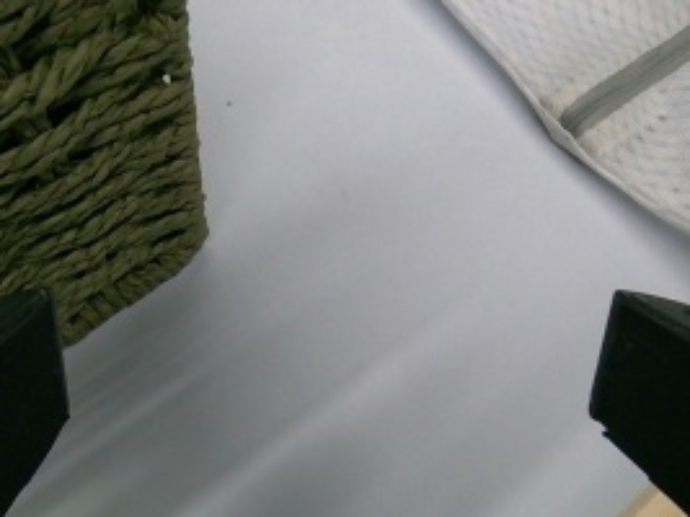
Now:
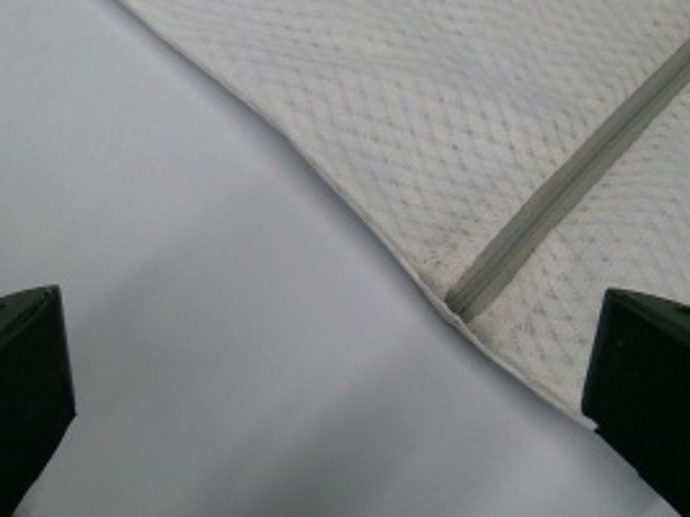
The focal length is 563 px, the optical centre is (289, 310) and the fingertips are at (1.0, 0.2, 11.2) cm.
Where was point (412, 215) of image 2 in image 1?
[535, 57]
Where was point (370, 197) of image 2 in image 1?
[502, 39]
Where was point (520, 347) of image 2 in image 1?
[620, 160]
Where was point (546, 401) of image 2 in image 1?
[639, 204]
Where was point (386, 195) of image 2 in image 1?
[515, 40]
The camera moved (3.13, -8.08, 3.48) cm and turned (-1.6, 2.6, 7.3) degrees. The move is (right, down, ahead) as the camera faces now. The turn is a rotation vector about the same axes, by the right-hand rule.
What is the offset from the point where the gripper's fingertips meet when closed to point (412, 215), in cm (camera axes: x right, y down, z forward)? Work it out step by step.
Same point in image 1: (535, 57)
Lens distortion: small
With the camera's turn undone = (535, 57) rotated by (1.6, -2.6, -7.3) degrees = (474, 15)
Disparity in y = 15 - 215 = -200 px
Pixels from centre = 15 - 310 = -295 px
Depth = (focal length · move down - pixels from centre · move ahead) / disparity = (563 · (-8.08) - (-295) · 3.48) / (-200) = (-4549.04 - (-1026.6)) / (-200) = -3522.44 / (-200) = 17.6 cm
Right of the camera = (x - centre x) · depth / focal length = (412 - 289) · 17.6 / 563 = 3.8 cm
Down from the camera = (y - centre y) · depth / focal length = (215 - 310) · 17.6 / 563 = -3.0 cm
From the fingertips = (right, down, depth) - fingertips = (3.8, -3.0, 17.6) - (1.0, 0.2, 11.2) = (2.8, -3.2, 6.4) cm
Between the fingers? no
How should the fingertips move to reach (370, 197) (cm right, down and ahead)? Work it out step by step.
Same point in image 1: (502, 39)
Lens distortion: small
With the camera's turn undone = (502, 39) rotated by (1.6, -2.6, -7.3) degrees = (439, 0)
Disparity in y = 0 - 197 = -197 px
Pixels from centre = 0 - 310 = -310 px
Depth = (focal length · move down - pixels from centre · move ahead) / disparity = (563 · (-8.08) - (-310) · 3.48) / (-197) = (-4549.04 - (-1078.8)) / (-197) = -3470.24 / (-197) = 17.6 cm
Right of the camera = (x - centre x) · depth / focal length = (370 - 289) · 17.6 / 563 = 2.5 cm
Down from the camera = (y - centre y) · depth / focal length = (197 - 310) · 17.6 / 563 = -3.5 cm
From the fingertips = (right, down, depth) - fingertips = (2.5, -3.5, 17.6) - (1.0, 0.2, 11.2) = (1.5, -3.7, 6.4) cm
Between the fingers? no
